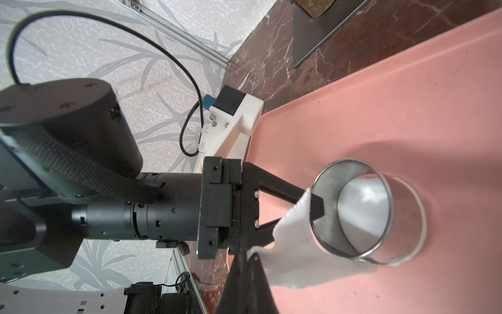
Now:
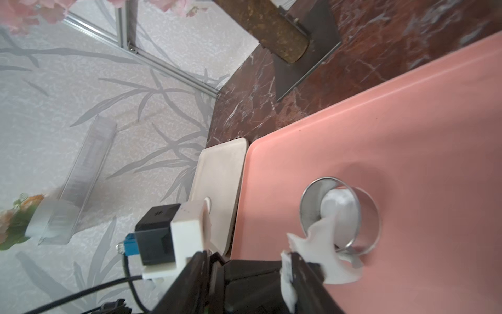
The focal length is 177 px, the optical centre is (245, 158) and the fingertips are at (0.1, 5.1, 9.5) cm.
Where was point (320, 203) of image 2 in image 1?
[338, 193]
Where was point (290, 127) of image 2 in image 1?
[307, 98]
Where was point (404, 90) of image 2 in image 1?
[490, 37]
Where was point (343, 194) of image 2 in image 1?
[371, 184]
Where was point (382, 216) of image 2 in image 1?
[429, 217]
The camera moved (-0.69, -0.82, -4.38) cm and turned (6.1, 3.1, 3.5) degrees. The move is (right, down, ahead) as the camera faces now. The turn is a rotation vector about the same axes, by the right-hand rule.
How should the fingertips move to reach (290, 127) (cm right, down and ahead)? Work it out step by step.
In image 1: (307, 98)
Lens distortion: small
Without the rotation = (307, 98) rotated by (-6.1, -3.1, -3.5) degrees = (292, 116)
Shift in y = 116 − 127 = -11 px
Pixels from centre = 116 − 158 = -42 px
Depth = (focal length × move down − pixels from centre × move ahead) ÷ shift = (177 × (-0.82) − (-42) × (-4.38)) ÷ (-11) = (-145.14 − 183.96) ÷ (-11) = -329.1 ÷ (-11) = 29.9 cm
Right of the camera ≈ 7.6 cm
Down from the camera ≈ -4.8 cm
From the fingertips = (right, down, depth) − fingertips = (7.6, -4.8, 29.9) − (0.1, 5.1, 9.5) = (7.5, -9.9, 20.4) cm
Would the fingertips close on that exact spot? no
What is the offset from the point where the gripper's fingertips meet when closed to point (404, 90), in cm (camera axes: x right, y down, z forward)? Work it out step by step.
In image 1: (490, 37)
Lens distortion: small
Without the rotation = (490, 37) rotated by (-6.1, -3.1, -3.5) degrees = (444, 57)
Shift in x = 444 − 404 = 40 px
Pixels from centre = 444 − 245 = 199 px
Depth = (focal length × move right − pixels from centre × move ahead) ÷ shift = (177 × (-0.69) − 199 × (-4.38)) ÷ 40 = (-122.13 − (-871.62)) ÷ 40 = 749.49 ÷ 40 = 18.7 cm
Right of the camera ≈ 16.9 cm
Down from the camera ≈ -6.8 cm
From the fingertips = (right, down, depth) − fingertips = (16.9, -6.8, 18.7) − (0.1, 5.1, 9.5) = (16.8, -11.9, 9.2) cm
Would the fingertips close on that exact spot? no
